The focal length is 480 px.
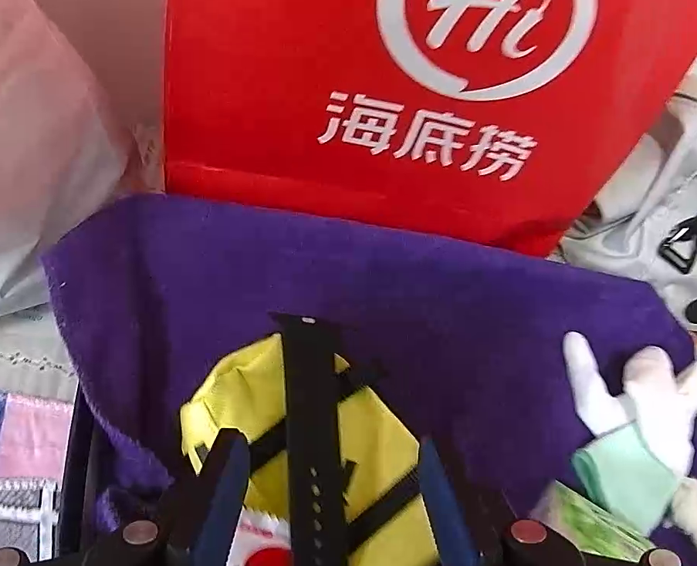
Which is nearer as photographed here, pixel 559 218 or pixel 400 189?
pixel 400 189

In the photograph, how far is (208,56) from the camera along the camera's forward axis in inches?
6.23

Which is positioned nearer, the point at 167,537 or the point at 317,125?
the point at 167,537

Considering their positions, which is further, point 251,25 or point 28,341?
point 28,341

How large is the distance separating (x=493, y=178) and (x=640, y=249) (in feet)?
0.464

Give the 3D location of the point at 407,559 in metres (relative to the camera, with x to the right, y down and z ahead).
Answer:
(0.022, 0.098, 0.147)

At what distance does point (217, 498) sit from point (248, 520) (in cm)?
7.1

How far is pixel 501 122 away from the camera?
190 mm

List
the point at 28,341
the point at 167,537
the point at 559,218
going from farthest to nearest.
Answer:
the point at 559,218
the point at 28,341
the point at 167,537

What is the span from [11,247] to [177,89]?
9.1cm

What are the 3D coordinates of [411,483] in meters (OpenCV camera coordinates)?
(0.024, 0.074, 0.164)

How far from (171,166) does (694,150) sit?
0.971 ft

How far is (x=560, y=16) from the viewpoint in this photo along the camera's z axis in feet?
0.485

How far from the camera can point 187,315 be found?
19.9 centimetres

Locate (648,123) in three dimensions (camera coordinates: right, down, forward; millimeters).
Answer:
(150, -83, 194)

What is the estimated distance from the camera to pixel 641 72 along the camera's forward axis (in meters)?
0.168

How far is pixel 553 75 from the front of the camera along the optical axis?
17.0cm

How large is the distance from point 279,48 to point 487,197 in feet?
0.407

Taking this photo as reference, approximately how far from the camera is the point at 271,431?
164 millimetres

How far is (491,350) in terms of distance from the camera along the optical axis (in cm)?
24.5

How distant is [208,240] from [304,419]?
0.304ft

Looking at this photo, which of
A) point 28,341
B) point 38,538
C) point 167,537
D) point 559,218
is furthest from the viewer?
point 559,218

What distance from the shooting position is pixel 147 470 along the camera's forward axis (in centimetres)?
14.7
